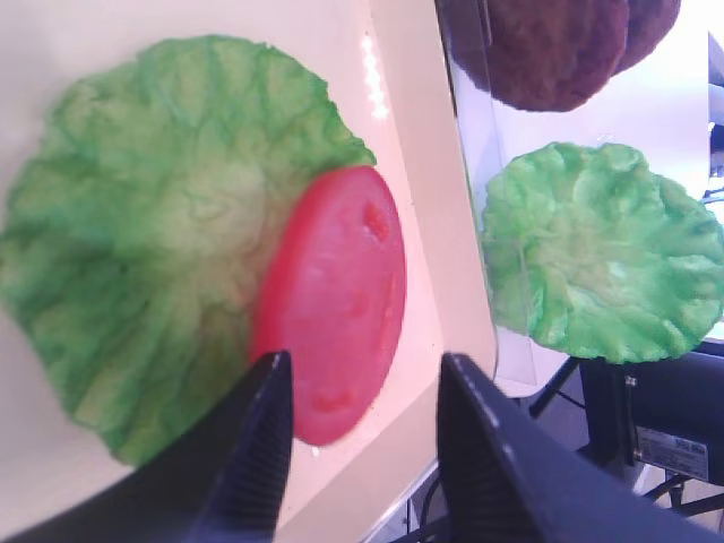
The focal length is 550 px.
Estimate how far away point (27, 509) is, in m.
0.144
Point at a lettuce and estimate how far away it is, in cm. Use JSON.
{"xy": [148, 226], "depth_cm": 14.0}
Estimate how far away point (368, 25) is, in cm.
21.2
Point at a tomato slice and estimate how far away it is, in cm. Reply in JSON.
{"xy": [334, 299], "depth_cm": 15.7}
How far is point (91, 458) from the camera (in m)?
0.154
